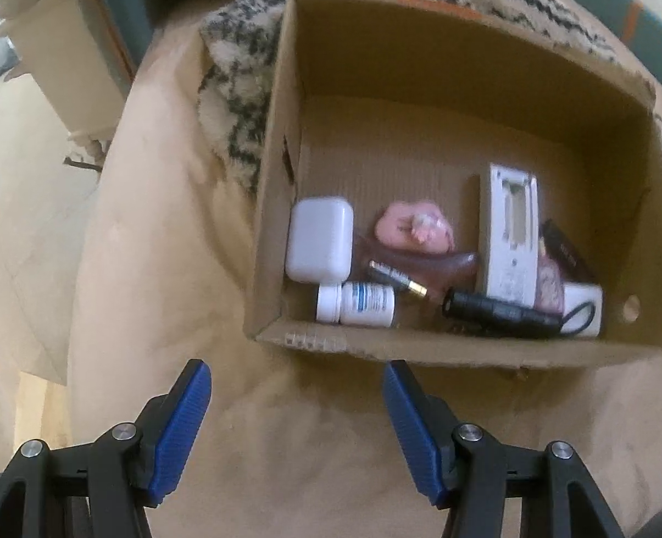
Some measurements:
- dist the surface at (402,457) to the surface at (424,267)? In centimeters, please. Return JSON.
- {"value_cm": 12.4}
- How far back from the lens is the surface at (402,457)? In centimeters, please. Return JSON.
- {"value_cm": 18.6}
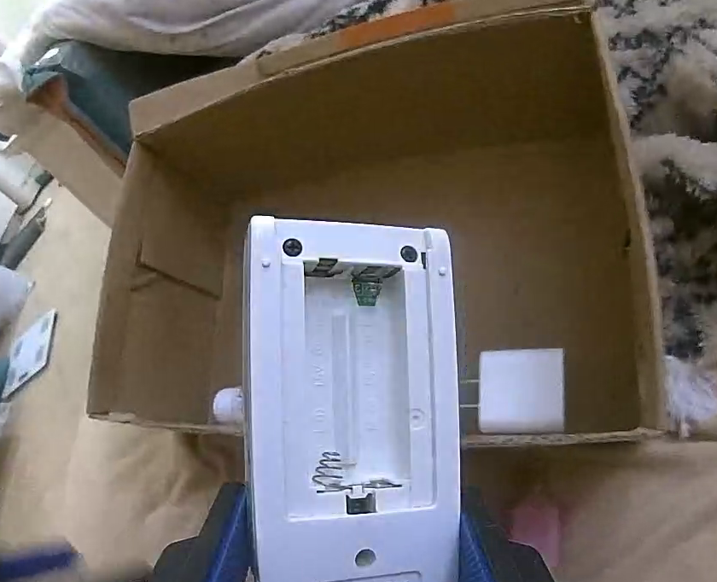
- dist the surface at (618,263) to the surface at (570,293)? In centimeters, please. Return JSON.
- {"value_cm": 3.1}
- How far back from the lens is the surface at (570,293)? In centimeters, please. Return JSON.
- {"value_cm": 26.1}
